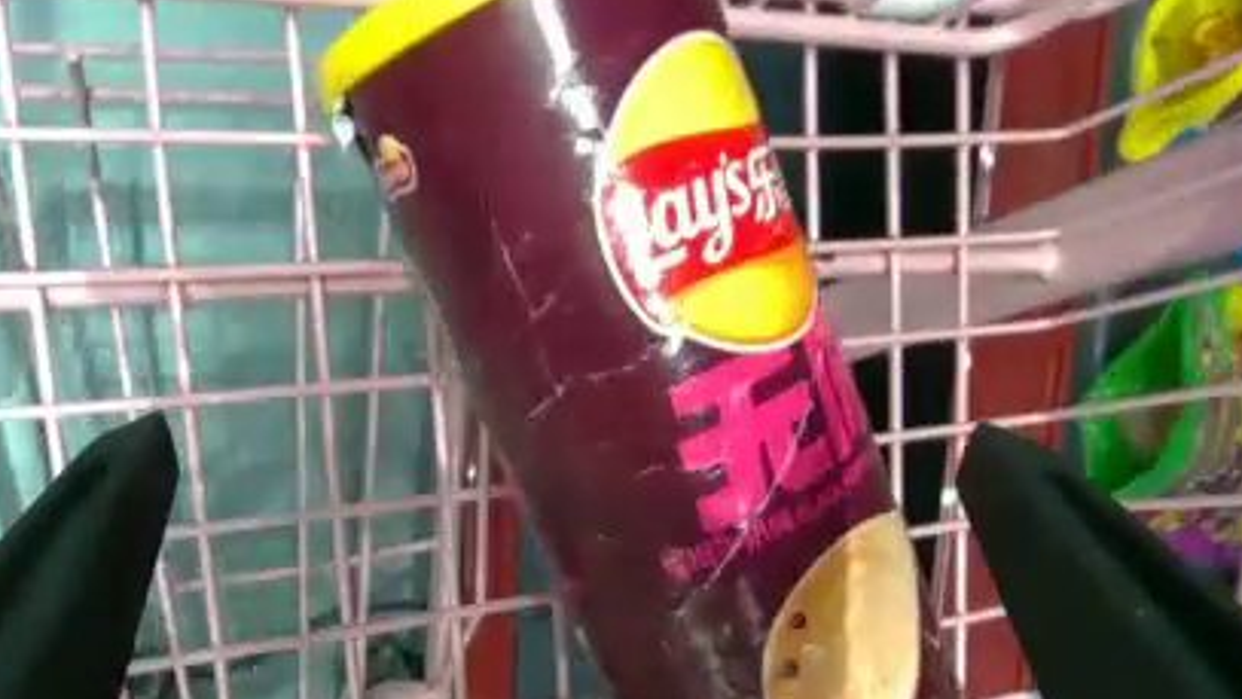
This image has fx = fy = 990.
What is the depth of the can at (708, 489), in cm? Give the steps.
Real span ≈ 5.9 cm
Edge pixels: (547, 547), (870, 432)
Span in pixels = √((870 − 547)² + (547 − 432)²) = 343 px
Distance = focal length × real span ÷ span in pixels = 990 × 5.9 ÷ 343 = 17.0 cm
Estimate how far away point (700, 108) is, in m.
0.152
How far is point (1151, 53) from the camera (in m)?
0.317
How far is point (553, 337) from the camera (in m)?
0.157
